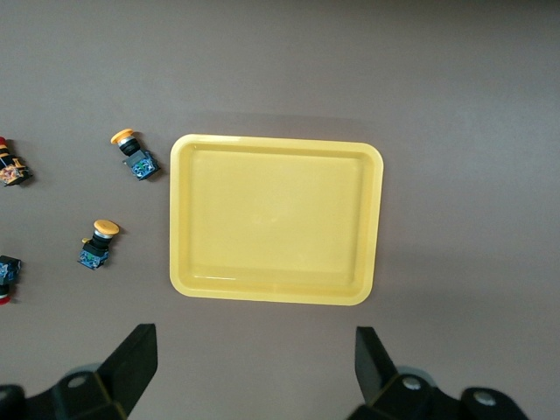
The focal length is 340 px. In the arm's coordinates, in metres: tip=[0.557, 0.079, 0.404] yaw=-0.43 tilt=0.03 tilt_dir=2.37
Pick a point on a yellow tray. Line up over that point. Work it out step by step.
Yellow tray: at (275, 216)
Where the gripper would land: (280, 221)
Gap right in the picture ≈ -0.009 m
Gap up in the picture ≈ 0.009 m
Picture right, in the arm's axes = (cos(yaw), sin(yaw)) = (cos(-0.43), sin(-0.43)) = (0.909, -0.417)
Picture up, in the arm's axes = (-sin(yaw), cos(yaw)) = (0.417, 0.909)
Move = gap right * picture right + gap up * picture up = -0.009 * (0.909, -0.417) + 0.009 * (0.417, 0.909) = (-0.004, 0.012) m
Goal = tip + move = (0.557, 0.079) + (-0.004, 0.012) = (0.553, 0.091) m
Distance to move = sqrt((-0.004)^2 + 0.012^2) = 0.013 m
Lined up before moving (within 0.02 m)? 0.013 < 0.02, so yes
